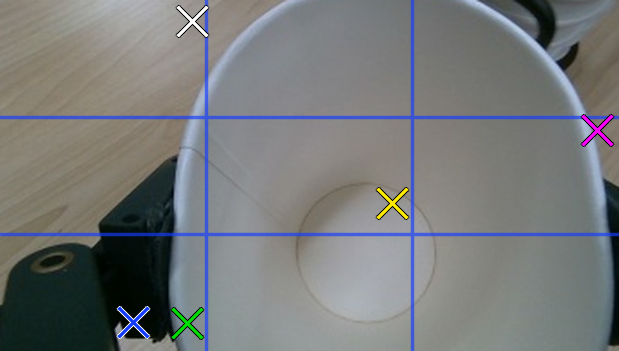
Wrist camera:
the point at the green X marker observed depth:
6.9 cm
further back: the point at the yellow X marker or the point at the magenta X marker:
the point at the magenta X marker
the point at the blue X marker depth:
7.1 cm
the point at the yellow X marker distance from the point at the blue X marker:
10.1 cm
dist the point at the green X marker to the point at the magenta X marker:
31.4 cm
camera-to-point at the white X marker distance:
27.8 cm
